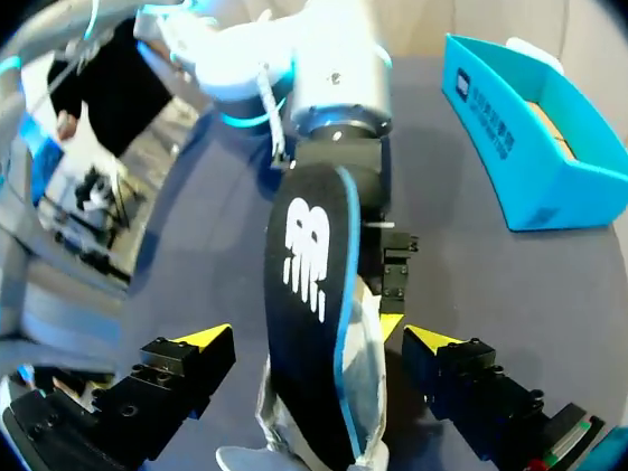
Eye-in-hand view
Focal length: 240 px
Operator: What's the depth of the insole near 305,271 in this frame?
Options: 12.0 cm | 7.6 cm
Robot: 12.0 cm
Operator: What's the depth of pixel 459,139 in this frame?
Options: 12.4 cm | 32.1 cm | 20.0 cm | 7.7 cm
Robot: 32.1 cm
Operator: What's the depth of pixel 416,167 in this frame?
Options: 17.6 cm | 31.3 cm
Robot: 31.3 cm
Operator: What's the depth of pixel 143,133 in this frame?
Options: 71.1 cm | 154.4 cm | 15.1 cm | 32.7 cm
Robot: 71.1 cm
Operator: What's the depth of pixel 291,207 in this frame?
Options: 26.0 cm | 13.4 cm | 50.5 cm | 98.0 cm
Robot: 13.4 cm
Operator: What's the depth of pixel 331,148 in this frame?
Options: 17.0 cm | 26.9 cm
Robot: 17.0 cm
